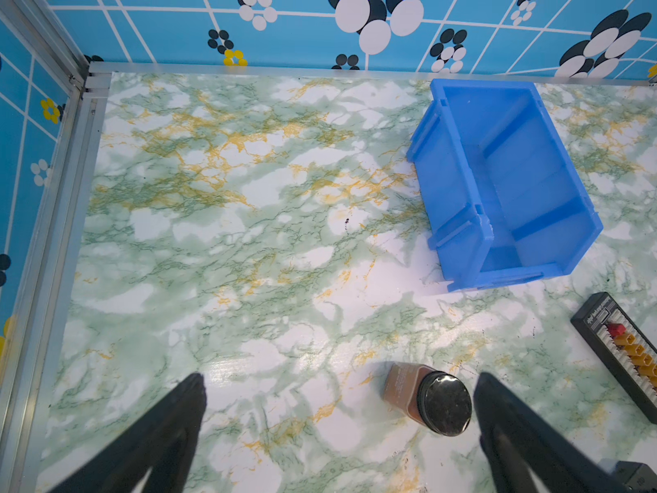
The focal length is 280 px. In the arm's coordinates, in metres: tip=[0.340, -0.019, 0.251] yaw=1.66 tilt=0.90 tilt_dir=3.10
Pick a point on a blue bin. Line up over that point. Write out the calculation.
Blue bin: pixel (516, 224)
Spot straight below the gripper: (300, 371)
Gap right in the image ≈ 0.312 m
Gap up in the image ≈ 0.180 m
Image right, in the arm's axes = (cos(yaw), sin(yaw)) = (cos(1.66), sin(1.66)) = (-0.089, 0.996)
Image up, in the arm's axes = (-sin(yaw), cos(yaw)) = (-0.996, -0.089)
Move = gap right × image right + gap up × image up = 0.312 × (-0.089, 0.996) + 0.180 × (-0.996, -0.089) = (-0.207, 0.295) m
Goal = tip + move = (0.340, -0.019) + (-0.207, 0.295) = (0.133, 0.276) m
Distance to move = √((-0.207)² + 0.295²) = 0.360 m
Lined up already (within 0.02 m)? 0.360 ≥ 0.02, so no
